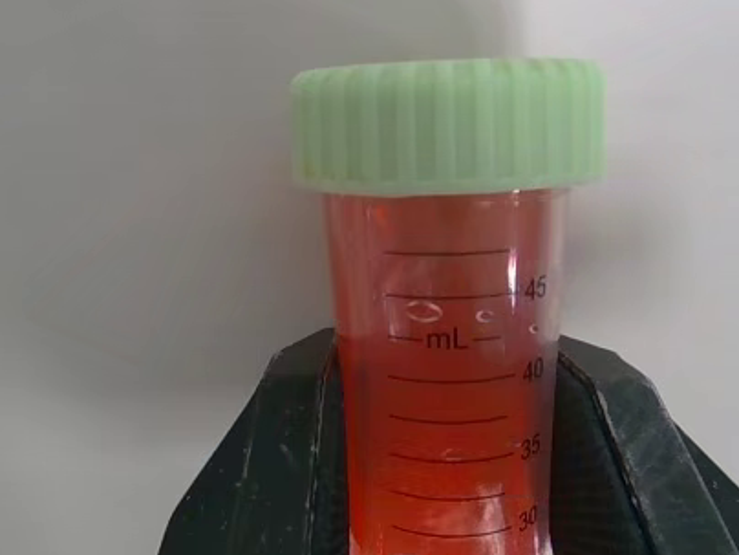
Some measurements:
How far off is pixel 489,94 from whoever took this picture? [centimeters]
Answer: It's 7 cm away.
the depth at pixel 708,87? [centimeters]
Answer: That's 10 cm.
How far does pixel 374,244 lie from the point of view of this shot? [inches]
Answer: 3 in or so.
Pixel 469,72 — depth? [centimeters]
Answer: Roughly 7 cm.
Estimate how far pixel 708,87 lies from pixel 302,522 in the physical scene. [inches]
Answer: Somewhere around 3 in.
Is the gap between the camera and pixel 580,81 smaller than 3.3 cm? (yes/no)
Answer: No
